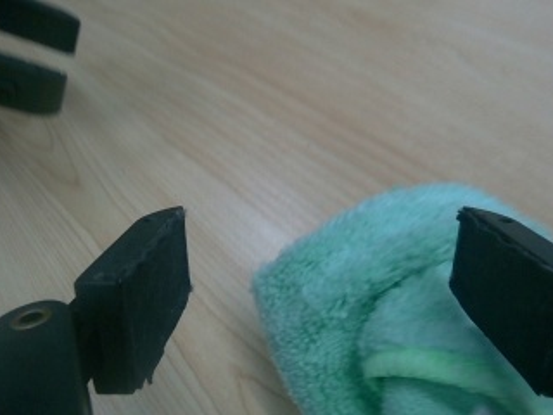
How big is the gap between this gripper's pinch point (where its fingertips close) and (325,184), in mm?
85

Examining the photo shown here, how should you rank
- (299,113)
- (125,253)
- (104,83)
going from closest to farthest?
(125,253) → (299,113) → (104,83)

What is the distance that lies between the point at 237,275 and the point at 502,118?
0.170m

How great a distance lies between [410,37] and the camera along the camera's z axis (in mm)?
263

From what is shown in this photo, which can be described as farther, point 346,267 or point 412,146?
point 412,146

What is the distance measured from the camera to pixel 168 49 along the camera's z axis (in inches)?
11.33

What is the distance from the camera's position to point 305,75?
25.0 centimetres

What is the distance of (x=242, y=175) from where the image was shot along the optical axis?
0.203m

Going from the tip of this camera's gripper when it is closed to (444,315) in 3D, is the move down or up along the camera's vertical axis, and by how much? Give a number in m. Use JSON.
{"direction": "down", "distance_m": 0.022}

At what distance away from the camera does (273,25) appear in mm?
292

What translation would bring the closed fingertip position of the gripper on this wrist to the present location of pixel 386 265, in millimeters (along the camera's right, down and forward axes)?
(20, 11, -2)

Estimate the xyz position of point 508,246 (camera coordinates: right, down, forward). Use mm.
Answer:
(48, 8, 75)

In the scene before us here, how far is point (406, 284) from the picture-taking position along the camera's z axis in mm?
109

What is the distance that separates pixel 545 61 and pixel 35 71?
28.6cm

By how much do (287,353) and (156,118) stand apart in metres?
0.182

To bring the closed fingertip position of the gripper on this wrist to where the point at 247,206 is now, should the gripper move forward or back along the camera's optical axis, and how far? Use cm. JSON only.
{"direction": "forward", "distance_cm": 7.9}

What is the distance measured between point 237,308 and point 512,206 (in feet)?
0.444

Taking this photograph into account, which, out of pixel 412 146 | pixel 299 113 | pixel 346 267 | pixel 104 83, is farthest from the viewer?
pixel 104 83

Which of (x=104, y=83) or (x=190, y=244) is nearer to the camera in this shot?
(x=190, y=244)

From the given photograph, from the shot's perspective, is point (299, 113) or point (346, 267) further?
point (299, 113)

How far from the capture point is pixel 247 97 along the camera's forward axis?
243 millimetres

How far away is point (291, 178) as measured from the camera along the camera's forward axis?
198mm

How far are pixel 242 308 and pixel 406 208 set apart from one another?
0.079 meters

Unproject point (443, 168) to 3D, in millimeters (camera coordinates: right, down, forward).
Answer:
(86, -20, 191)

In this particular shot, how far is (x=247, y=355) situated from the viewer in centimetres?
14.8

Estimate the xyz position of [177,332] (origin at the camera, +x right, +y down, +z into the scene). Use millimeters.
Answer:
(-41, 52, 157)

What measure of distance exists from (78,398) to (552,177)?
0.212m
